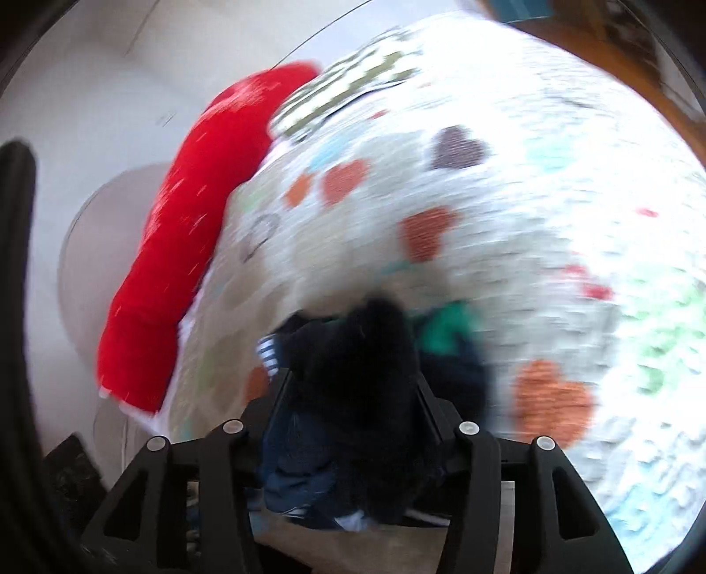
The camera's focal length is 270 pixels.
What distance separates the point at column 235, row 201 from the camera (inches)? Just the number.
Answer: 25.8
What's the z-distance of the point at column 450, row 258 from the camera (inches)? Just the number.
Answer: 7.9
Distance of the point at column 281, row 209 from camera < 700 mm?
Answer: yes
